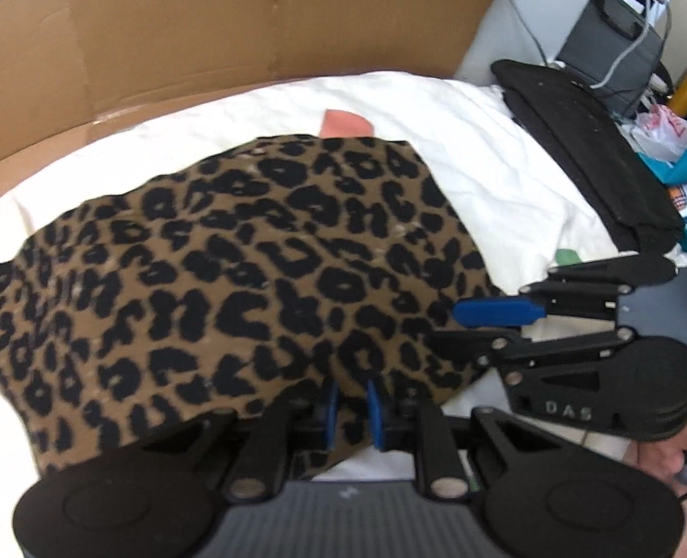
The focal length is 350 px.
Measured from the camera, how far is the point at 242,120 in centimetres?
25.9

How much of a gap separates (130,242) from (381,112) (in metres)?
0.227

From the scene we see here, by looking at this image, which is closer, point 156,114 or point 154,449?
point 154,449

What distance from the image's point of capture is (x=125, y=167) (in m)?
0.223

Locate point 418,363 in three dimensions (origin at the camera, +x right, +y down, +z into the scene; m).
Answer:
(0.037, 0.042, 0.164)

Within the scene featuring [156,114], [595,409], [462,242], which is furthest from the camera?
[156,114]

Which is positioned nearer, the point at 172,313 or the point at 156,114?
the point at 172,313

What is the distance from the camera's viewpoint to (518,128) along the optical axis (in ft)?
0.944

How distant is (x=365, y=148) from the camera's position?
20.5 centimetres

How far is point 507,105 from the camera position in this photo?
307 millimetres

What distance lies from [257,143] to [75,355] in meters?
0.158

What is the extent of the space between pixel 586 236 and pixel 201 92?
38.9 cm

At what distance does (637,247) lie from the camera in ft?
0.757

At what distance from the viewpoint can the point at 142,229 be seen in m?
0.160

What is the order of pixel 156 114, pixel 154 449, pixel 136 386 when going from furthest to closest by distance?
1. pixel 156 114
2. pixel 136 386
3. pixel 154 449

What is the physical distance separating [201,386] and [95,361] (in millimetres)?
59

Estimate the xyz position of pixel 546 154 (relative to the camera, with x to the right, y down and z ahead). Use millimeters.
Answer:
(194, -123, 273)

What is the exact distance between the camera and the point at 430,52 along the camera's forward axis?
12.34 inches

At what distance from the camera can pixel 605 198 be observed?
0.246m

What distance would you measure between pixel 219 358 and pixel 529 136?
1.080 feet

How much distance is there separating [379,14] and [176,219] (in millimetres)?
290

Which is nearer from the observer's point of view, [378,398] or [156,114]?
[378,398]

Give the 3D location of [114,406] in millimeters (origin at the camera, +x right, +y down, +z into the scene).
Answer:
(-105, 57, 124)
